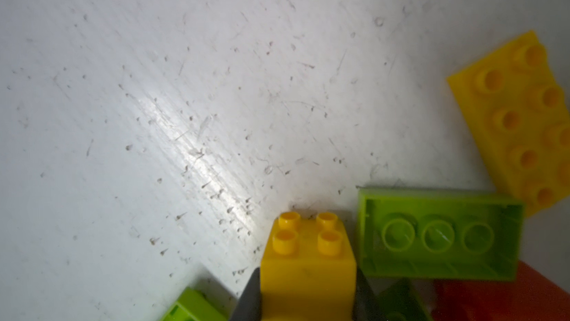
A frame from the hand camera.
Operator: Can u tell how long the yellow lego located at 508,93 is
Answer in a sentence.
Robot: Judging from the image, the yellow lego located at 508,93 is about 0.060 meters long.
